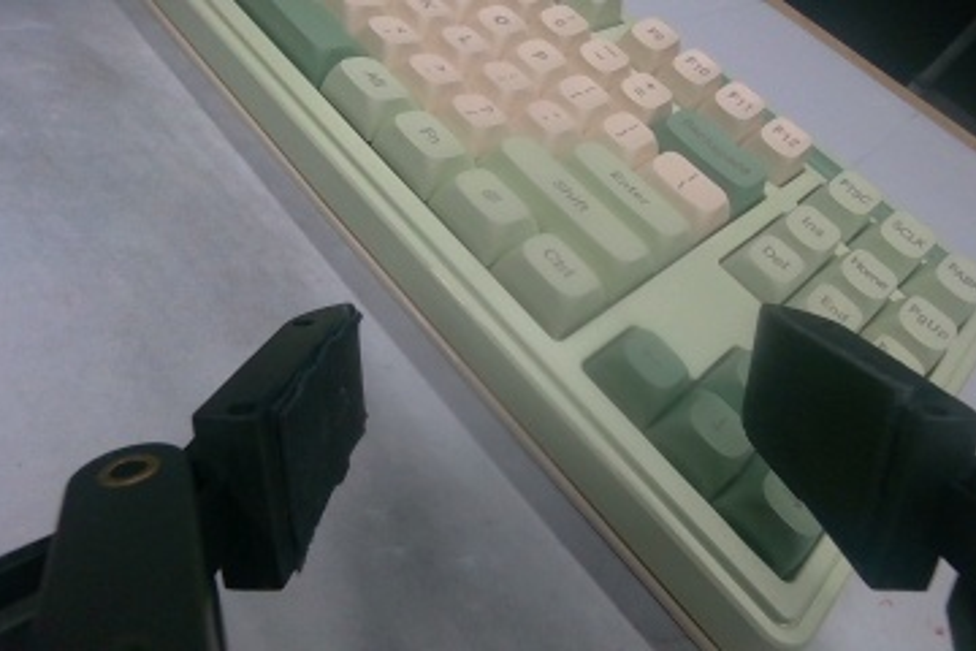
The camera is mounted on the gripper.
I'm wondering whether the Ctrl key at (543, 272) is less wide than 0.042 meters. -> Yes
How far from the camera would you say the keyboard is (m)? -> Around 0.15 meters
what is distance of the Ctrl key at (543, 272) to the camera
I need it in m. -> Around 0.13 meters
